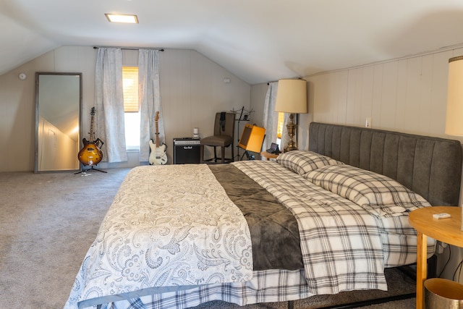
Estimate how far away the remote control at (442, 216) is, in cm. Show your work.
Edge pixels: (432, 217), (450, 215)
True size across the line of sight ≈ 8.7 cm
Size in the image = √((450 − 432)² + (217 − 215)²) = 18 px
Focal length ≈ 360 px
Distance = focal length × true size / size in the image = 360 × 8.7 / 18 = 174.0 cm
